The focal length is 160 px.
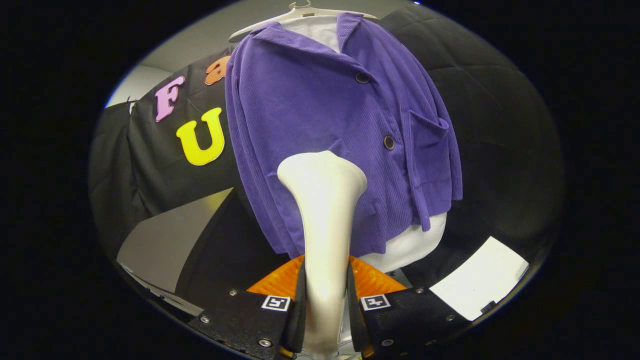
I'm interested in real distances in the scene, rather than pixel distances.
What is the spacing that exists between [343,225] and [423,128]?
239 millimetres

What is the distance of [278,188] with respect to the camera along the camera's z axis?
24.4cm

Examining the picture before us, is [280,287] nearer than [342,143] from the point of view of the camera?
Yes

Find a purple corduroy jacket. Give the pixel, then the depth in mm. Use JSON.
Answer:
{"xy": [320, 130], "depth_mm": 230}

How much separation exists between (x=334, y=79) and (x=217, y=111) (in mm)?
772

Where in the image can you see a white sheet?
[480, 285]

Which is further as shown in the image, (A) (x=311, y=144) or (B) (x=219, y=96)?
(B) (x=219, y=96)

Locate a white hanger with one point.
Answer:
(300, 12)

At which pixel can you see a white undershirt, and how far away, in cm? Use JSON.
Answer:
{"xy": [415, 242], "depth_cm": 30.8}

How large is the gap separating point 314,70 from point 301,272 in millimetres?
298

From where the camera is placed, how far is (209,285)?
0.414ft

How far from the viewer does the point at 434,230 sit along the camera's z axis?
30.4cm

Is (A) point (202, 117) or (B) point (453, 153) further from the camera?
(A) point (202, 117)

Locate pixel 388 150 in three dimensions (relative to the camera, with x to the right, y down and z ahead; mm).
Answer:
(100, -65, 236)

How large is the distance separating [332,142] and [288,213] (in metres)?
0.146

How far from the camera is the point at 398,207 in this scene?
0.839ft

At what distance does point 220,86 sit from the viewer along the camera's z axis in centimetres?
59.8

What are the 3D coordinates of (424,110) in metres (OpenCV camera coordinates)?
(0.180, -0.157, 0.224)

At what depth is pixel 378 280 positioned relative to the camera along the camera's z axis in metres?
0.088

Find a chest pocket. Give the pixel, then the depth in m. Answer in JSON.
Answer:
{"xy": [427, 133], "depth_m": 0.229}

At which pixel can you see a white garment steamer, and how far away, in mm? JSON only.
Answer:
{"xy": [324, 210], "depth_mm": 121}

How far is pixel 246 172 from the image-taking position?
0.267m

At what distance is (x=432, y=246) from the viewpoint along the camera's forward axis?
334 millimetres
